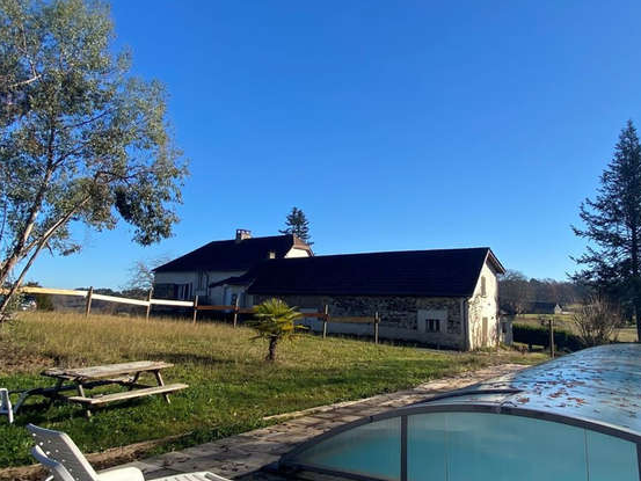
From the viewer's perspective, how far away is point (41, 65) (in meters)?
14.6

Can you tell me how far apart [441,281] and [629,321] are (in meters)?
13.7

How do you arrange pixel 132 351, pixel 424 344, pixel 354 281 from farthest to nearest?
pixel 354 281 > pixel 424 344 > pixel 132 351

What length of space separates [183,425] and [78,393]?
8.42ft

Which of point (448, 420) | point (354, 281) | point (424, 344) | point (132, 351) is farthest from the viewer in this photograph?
point (354, 281)

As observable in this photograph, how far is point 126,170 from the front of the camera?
15.6 meters

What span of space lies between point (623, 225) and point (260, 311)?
26.1m

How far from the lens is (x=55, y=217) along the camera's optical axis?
15.0m

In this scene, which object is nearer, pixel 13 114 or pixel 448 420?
pixel 448 420

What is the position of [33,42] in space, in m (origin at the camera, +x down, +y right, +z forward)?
(-5.14, -7.17, 14.49)

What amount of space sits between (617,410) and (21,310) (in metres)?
17.8

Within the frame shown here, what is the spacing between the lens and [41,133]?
14631 millimetres

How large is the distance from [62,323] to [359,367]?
8408 mm

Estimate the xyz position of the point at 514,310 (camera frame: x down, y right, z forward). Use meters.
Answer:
(4.10, 11.57, 28.73)

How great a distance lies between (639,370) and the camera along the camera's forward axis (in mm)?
6986

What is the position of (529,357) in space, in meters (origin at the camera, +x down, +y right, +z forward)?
(4.69, 8.47, 19.51)

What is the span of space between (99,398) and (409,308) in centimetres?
1768

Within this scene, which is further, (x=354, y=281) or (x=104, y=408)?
(x=354, y=281)

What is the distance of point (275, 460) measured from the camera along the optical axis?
609 centimetres

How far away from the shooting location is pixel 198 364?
13.0 meters

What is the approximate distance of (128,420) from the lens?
8266 millimetres

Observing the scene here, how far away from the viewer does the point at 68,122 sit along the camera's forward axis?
1485 centimetres

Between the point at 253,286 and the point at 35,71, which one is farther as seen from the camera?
the point at 253,286
